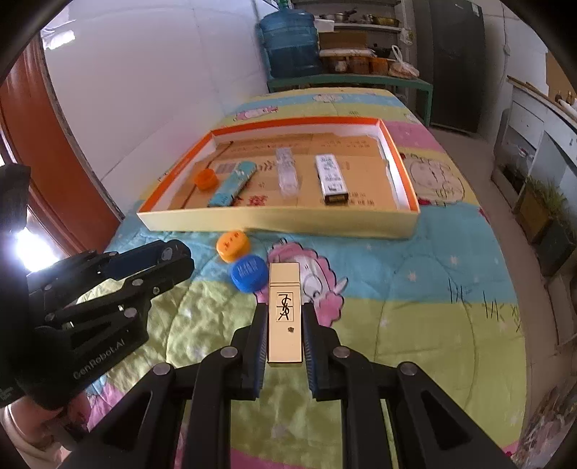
How far does the camera sit from the spot at (213, 156) (cm)? Round it. Answer: Roughly 33 centimeters.
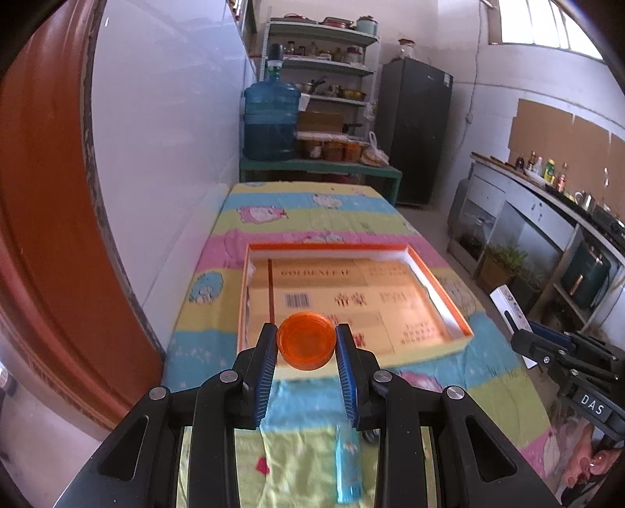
How far does the camera sit from the spot at (370, 405) (cm)? Round it. Answer: Roughly 7 centimeters.
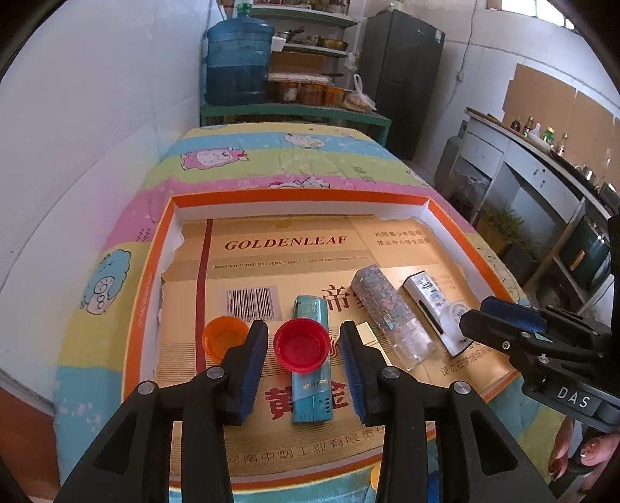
How far does the camera sit from the spot at (348, 256) (cm)? Round it. Answer: Roughly 21 centimeters.
